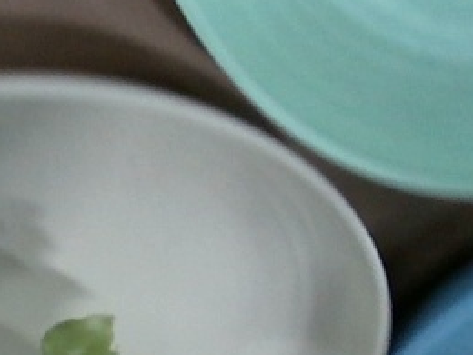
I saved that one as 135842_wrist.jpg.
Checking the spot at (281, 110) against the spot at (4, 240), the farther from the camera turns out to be the spot at (4, 240).
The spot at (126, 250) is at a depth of 18.8 cm.
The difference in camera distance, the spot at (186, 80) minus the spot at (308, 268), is -2.9 cm.
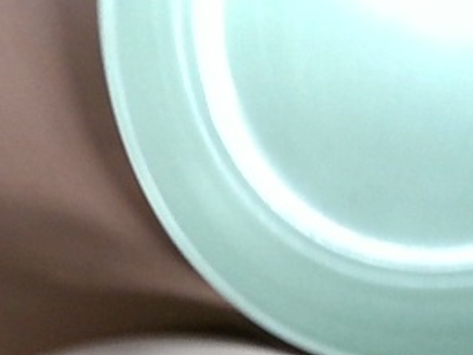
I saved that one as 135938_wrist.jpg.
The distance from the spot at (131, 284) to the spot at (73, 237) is 2.2 cm.
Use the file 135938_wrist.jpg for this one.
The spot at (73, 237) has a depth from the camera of 19.1 cm.
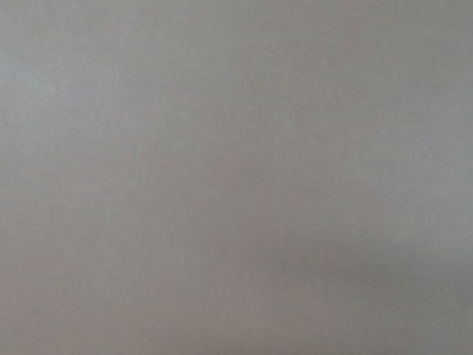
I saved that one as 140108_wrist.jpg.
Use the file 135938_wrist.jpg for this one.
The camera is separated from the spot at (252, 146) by 18.0 cm.
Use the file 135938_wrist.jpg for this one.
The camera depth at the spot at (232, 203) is 17.8 cm.
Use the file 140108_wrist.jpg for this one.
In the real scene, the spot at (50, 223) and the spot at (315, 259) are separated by 22.1 cm, point to point.
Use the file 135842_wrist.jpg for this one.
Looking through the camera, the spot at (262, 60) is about 14.3 cm away.
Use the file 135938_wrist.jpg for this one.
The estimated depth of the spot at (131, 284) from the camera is 19.9 cm.
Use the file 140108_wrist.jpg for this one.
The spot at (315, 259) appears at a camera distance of 58.9 cm.
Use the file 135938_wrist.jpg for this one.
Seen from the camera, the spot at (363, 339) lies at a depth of 18.9 cm.
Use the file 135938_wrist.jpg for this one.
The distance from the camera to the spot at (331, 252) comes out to 19.3 cm.
